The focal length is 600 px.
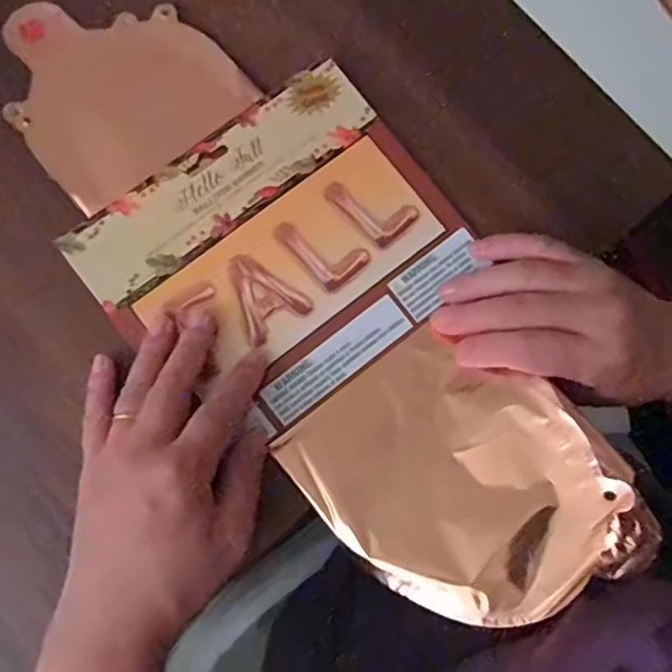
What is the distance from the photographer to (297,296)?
338 mm

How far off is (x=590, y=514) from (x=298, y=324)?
0.17m

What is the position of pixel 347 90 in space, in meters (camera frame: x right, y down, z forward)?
(0.007, -0.147, 0.359)

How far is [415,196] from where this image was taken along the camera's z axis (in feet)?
1.15

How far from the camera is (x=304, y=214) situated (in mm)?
344

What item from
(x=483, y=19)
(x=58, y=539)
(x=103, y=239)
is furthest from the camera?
(x=483, y=19)

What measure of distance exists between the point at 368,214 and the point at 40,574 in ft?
0.85

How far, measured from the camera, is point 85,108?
1.159ft

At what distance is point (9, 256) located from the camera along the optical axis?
33.4 centimetres

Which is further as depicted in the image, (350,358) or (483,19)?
(483,19)

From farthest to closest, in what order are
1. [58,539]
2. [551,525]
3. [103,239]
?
[103,239] → [58,539] → [551,525]

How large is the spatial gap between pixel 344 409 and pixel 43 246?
19.2 centimetres

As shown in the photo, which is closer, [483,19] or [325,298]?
[325,298]

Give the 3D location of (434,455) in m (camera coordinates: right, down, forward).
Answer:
(0.050, 0.061, 0.307)

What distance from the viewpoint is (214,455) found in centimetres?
28.7

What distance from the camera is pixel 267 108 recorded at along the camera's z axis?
35.4 centimetres

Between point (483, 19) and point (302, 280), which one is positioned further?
point (483, 19)

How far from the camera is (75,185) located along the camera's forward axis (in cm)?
34.4

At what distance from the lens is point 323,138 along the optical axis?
1.160 ft

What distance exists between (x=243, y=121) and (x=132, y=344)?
145 mm

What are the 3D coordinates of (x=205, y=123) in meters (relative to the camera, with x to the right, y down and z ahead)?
(-0.076, -0.125, 0.352)

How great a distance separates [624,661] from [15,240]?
36.2 centimetres

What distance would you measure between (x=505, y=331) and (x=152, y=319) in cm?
19.0
